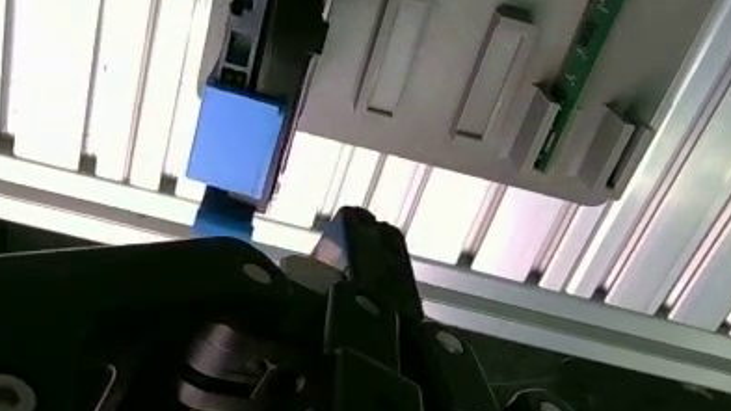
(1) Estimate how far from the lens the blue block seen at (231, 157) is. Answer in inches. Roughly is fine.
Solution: about 8 inches
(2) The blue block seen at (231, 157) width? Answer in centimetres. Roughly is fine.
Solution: about 2 centimetres
